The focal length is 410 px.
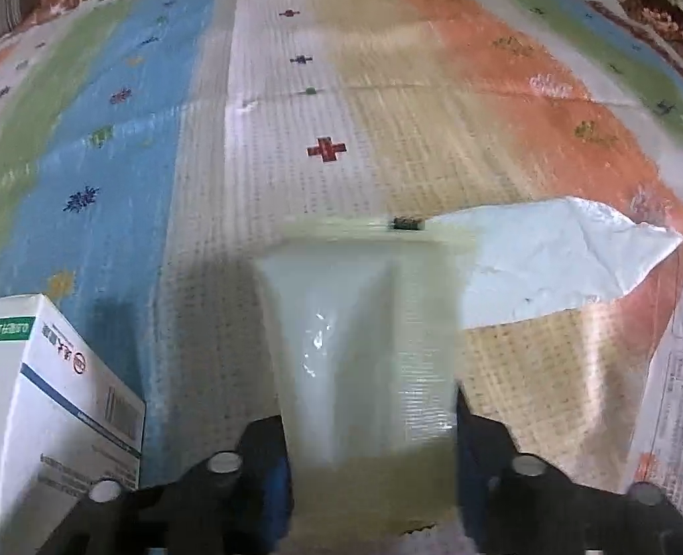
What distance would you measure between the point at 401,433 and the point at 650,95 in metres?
0.424

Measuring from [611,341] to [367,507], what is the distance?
130 millimetres

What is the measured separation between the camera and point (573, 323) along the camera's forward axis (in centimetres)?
15.2

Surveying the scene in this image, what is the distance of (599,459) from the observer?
118 mm

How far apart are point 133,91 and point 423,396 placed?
0.981ft

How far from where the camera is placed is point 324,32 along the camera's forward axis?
0.995 feet

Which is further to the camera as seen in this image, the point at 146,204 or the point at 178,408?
the point at 146,204

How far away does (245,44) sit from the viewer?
290 millimetres

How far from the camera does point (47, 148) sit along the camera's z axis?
225mm

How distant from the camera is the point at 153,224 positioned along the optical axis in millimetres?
181

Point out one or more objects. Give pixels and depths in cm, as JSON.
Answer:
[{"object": "striped mat", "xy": [158, 116], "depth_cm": 23.4}, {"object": "pale yellowish plastic pouch", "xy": [364, 343], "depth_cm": 9.1}]

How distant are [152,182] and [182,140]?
0.036 m

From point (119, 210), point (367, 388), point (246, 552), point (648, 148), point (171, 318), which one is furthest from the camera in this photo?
point (648, 148)

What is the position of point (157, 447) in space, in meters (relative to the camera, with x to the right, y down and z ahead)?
(-0.066, 0.059, 0.124)

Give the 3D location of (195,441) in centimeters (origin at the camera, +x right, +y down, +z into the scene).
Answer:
(-5.1, 5.6, 12.6)

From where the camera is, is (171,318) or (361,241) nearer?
(361,241)

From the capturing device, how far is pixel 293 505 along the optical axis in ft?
0.276

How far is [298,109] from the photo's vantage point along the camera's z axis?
232mm
